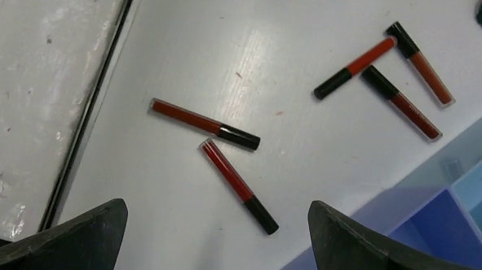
Along the approach axis only, how far from the fingertips to the dark strip at (95, 96)?
5.8 inches
right shift needed to reach the dark strip at (95, 96)?
No
